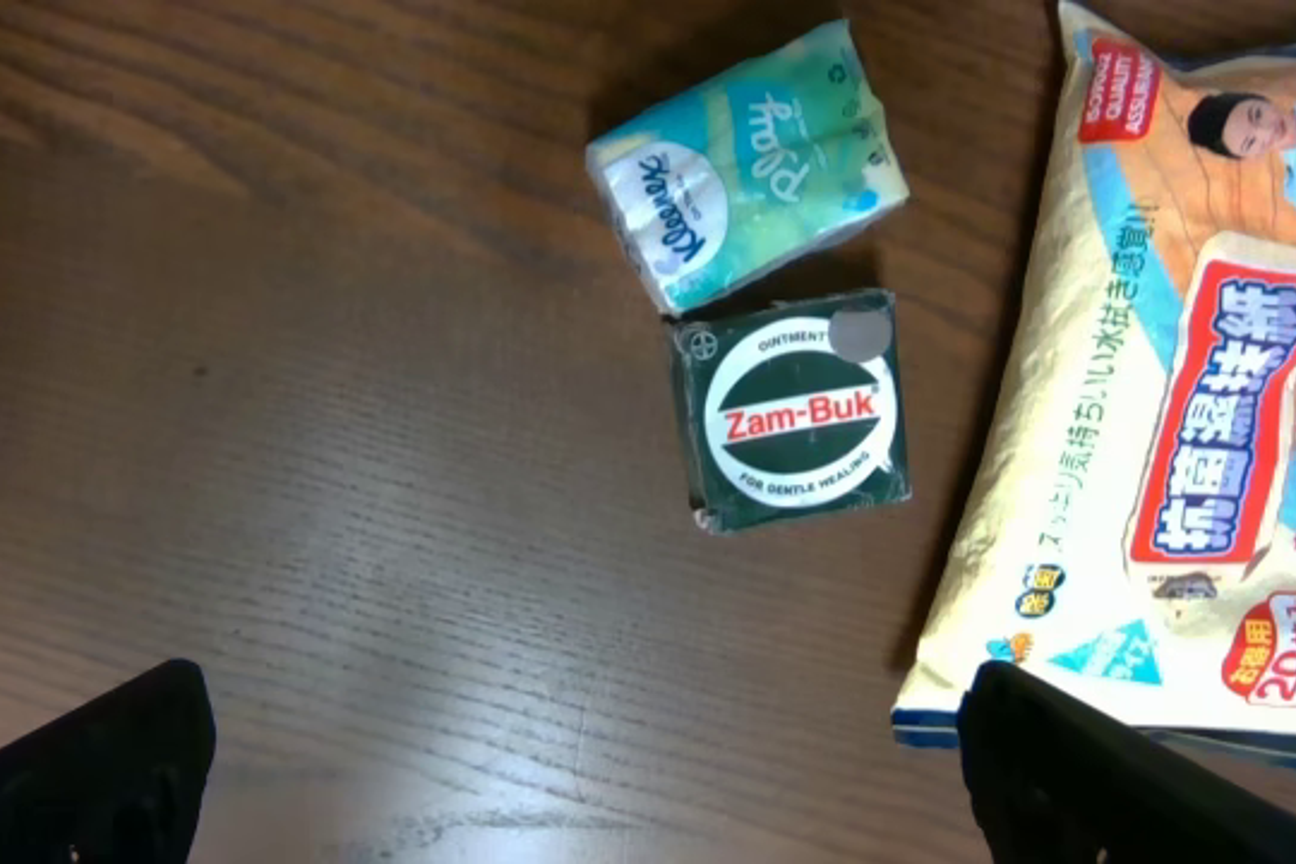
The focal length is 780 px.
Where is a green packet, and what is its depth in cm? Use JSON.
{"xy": [747, 171], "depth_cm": 20.3}
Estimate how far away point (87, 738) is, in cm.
7.5
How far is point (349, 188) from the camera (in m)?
0.232
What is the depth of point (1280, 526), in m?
0.221
